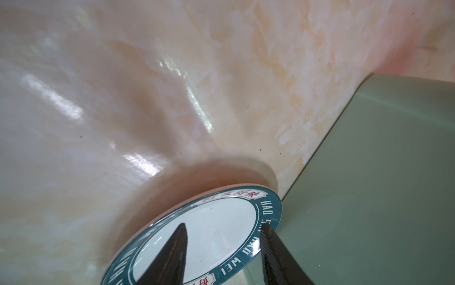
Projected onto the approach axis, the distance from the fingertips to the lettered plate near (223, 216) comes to 4.6cm.
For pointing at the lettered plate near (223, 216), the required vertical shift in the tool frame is down.
